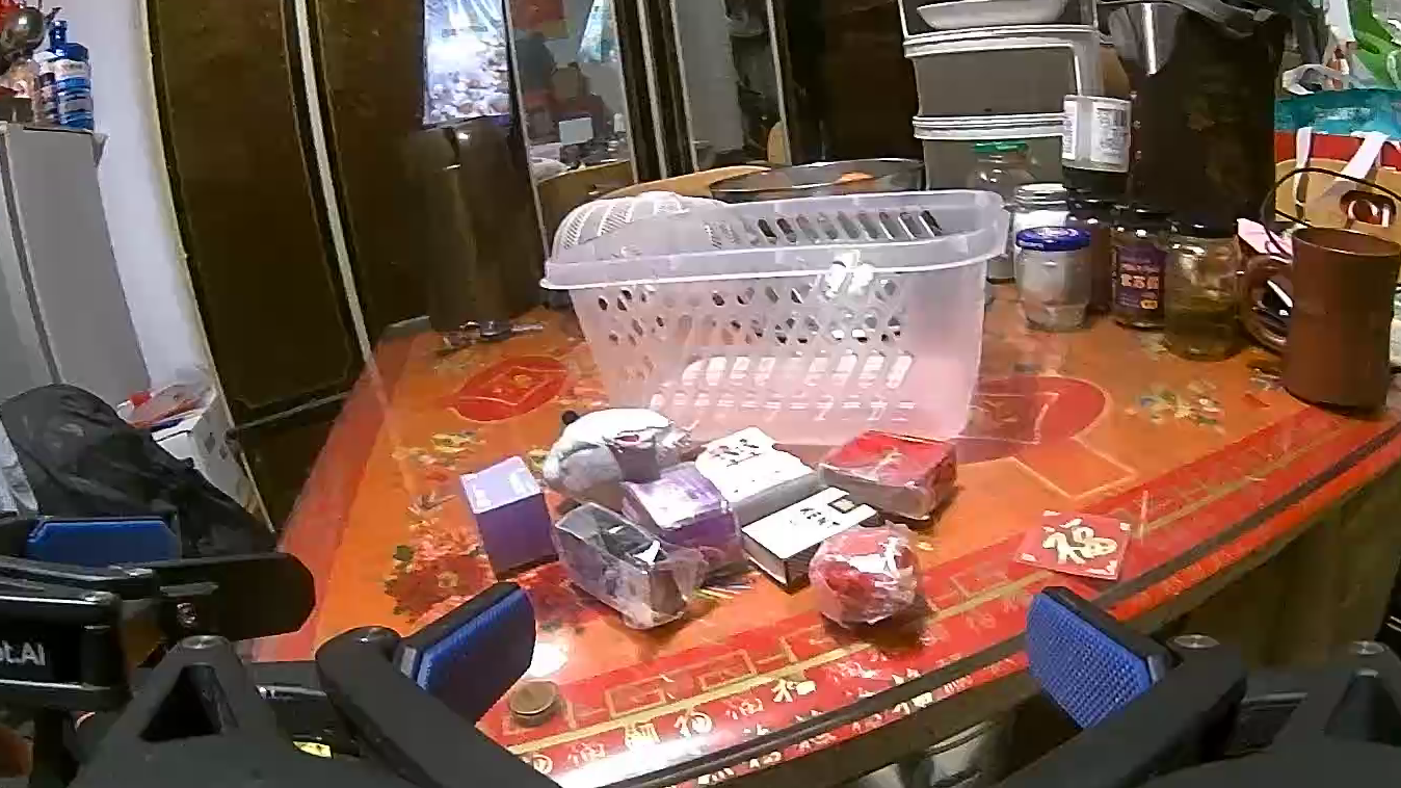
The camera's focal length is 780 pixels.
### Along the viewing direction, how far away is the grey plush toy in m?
around 0.389 meters

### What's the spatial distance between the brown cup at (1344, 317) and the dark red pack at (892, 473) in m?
around 0.324 meters

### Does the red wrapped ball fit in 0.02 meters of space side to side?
no

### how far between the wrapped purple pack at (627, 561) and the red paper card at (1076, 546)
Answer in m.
around 0.211 meters

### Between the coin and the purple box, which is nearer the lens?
the coin

